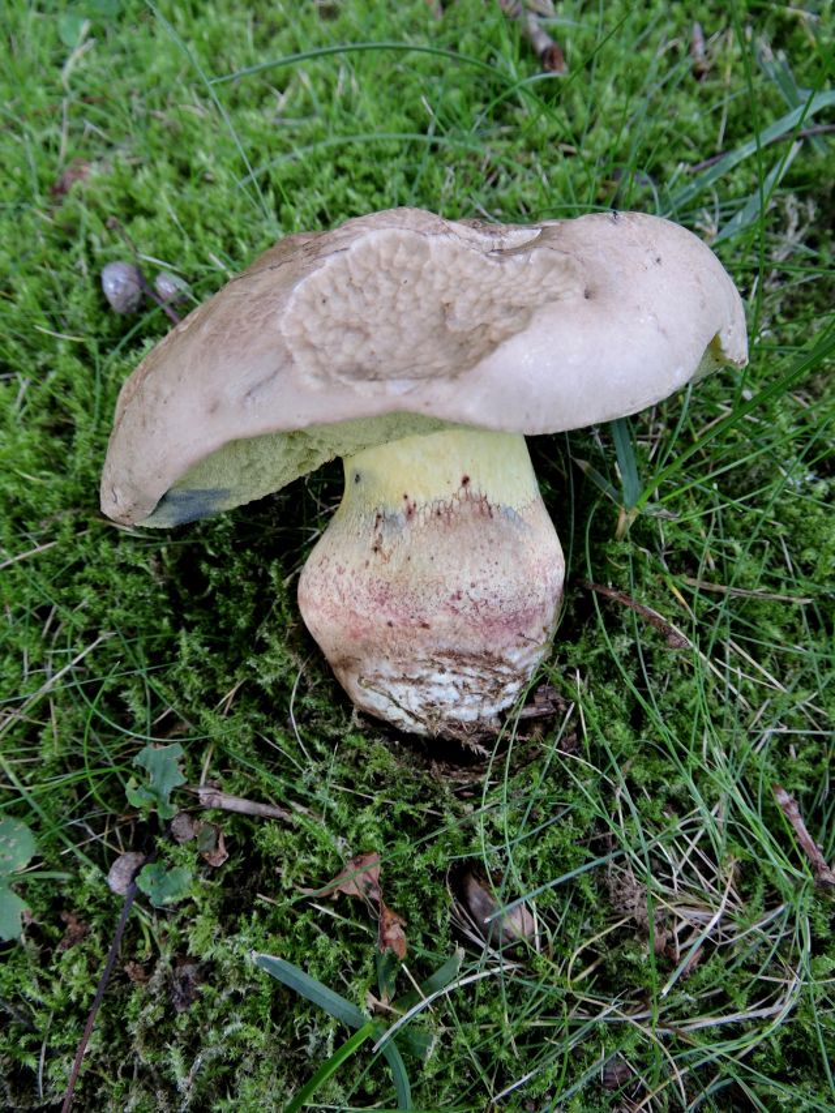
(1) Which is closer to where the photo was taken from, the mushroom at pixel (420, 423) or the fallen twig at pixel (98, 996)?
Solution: the mushroom
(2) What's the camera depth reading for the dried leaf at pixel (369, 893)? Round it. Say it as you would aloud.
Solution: eight inches
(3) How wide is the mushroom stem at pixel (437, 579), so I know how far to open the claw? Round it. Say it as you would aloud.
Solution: two inches
